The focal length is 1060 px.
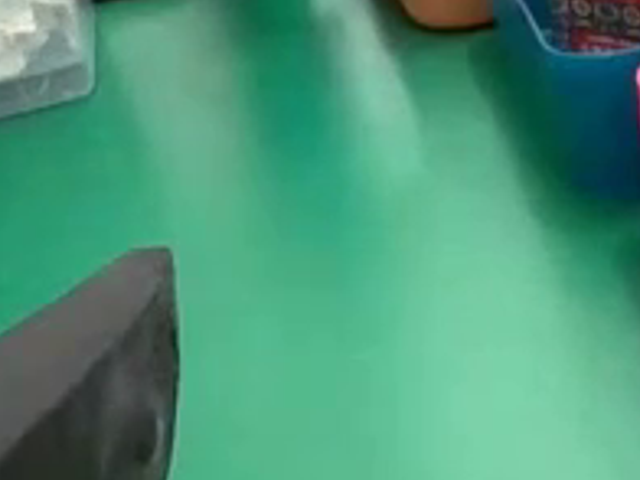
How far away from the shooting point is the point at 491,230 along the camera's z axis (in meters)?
0.417

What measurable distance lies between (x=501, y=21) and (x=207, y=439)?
28.1 cm

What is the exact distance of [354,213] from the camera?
1.454 feet

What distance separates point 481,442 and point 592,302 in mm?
74

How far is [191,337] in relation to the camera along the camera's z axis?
0.395 meters

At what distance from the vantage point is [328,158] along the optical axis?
0.488m

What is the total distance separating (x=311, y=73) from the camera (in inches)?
22.28

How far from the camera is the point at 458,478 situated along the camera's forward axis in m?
0.317

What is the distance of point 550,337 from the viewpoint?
0.359 metres

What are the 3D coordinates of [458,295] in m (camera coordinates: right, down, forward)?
(0.050, 0.019, 0.387)

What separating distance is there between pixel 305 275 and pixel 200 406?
0.072 meters

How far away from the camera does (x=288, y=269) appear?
0.421 metres

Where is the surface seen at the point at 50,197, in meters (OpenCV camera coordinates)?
(-0.126, -0.021, 0.505)

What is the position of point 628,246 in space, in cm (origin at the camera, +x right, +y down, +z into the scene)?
(11.4, 0.2, 39.2)

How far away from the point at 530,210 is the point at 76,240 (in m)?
0.195

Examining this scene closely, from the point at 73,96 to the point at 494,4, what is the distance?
0.240 m

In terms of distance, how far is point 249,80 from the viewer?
1.874 ft
